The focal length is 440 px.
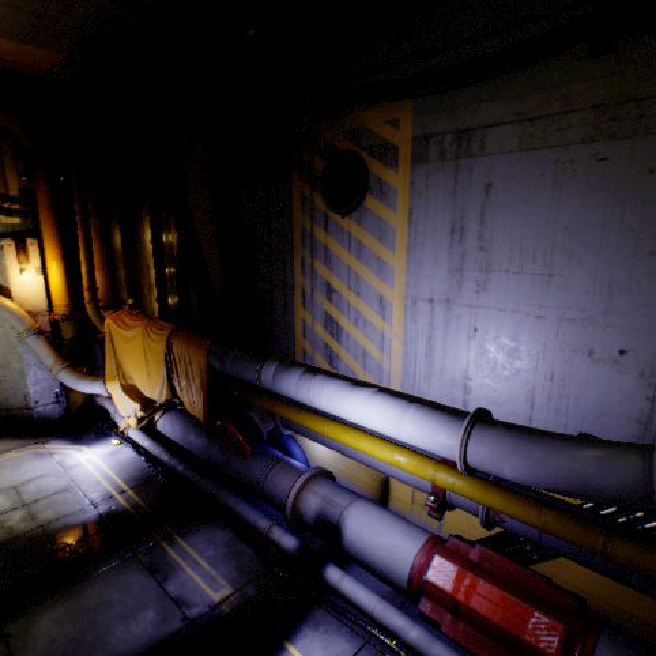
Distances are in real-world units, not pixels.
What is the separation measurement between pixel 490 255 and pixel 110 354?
7.66m

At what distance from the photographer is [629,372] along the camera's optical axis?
13.6ft

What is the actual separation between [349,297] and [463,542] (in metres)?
3.37

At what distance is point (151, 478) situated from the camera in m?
7.35

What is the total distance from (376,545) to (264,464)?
2.17 meters

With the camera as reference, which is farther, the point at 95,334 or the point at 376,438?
the point at 95,334

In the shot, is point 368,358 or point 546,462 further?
point 368,358

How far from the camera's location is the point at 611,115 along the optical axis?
12.9 ft

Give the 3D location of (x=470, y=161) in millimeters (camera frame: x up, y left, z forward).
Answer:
(1785, -1517, 4823)

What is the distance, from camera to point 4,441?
856 centimetres

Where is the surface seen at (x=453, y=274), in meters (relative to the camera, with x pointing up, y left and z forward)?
(0.62, -1.45, 5.15)

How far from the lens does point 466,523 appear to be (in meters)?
5.55

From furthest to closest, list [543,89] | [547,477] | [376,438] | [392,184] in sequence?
[392,184]
[376,438]
[543,89]
[547,477]

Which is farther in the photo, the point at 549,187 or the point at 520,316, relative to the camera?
the point at 520,316

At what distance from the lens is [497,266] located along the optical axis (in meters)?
4.80

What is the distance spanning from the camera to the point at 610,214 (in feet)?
13.3

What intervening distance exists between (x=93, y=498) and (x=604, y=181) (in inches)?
312

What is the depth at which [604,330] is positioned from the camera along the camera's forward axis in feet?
13.8

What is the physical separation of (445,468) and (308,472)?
2210mm

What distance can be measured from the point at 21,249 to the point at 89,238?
1.43 metres

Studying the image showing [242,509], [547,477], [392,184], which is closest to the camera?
[547,477]

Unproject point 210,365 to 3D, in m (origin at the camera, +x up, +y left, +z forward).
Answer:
(-0.61, 1.91, 6.93)

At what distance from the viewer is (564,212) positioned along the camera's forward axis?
4.30 m
